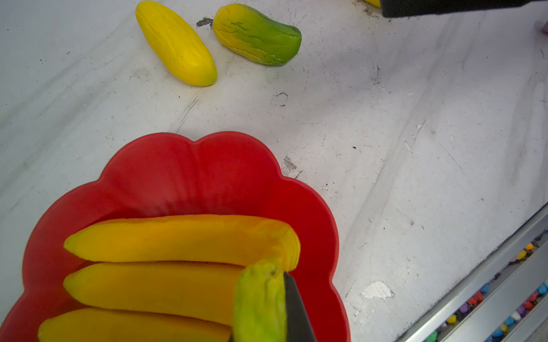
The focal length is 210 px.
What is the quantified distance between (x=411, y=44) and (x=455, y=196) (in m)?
0.21

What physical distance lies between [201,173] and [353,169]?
169 mm

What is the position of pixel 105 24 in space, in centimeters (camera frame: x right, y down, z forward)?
(-25.1, -20.4, 31.0)

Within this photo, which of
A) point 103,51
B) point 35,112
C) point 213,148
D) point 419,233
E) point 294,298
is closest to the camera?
point 294,298

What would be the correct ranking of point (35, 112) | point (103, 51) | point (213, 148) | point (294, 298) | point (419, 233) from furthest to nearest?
point (103, 51) → point (35, 112) → point (419, 233) → point (213, 148) → point (294, 298)

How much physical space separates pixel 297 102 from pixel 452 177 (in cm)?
20.1

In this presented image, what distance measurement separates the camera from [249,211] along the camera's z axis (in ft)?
0.70

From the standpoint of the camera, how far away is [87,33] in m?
0.30

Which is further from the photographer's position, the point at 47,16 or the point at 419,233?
the point at 47,16

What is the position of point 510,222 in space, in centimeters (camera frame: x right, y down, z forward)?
(25.6, 5.3, 22.6)

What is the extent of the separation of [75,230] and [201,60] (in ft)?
0.66

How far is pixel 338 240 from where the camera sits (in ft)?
0.55

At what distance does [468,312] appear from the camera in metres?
0.20

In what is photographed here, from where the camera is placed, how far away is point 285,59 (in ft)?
0.88

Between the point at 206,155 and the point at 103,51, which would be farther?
the point at 103,51

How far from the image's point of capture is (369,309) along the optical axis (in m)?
0.20

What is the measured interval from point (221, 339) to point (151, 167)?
0.15 metres

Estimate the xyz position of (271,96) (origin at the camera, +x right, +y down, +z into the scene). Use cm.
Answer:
(-0.3, -9.1, 27.5)

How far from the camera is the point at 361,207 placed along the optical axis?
229mm

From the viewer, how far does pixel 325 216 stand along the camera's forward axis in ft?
0.58

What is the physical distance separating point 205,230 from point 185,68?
0.607 feet

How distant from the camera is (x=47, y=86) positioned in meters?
0.27

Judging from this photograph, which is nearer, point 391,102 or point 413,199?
point 413,199
